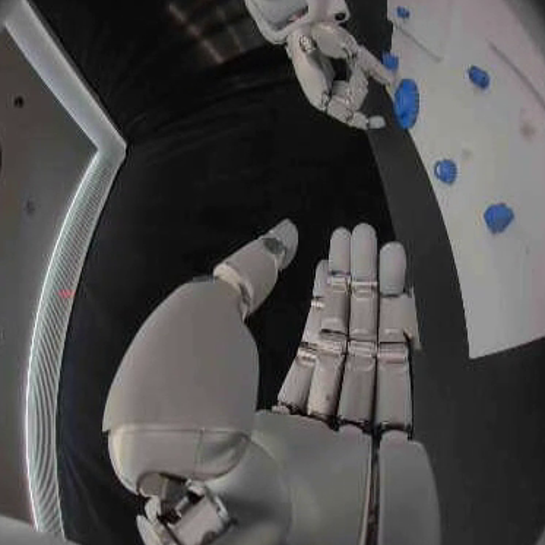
Q: Does the camera see the point at [247, 79] at a greater distance than the point at [164, 290]?
A: Yep
Q: Tell me the distance from the camera to the point at [215, 119]. Report lengths in inches.
A: That's 46.3 inches.
Q: Range to the point at [178, 275]? Report lengths in inches.
A: The point at [178, 275] sits about 33.0 inches away.
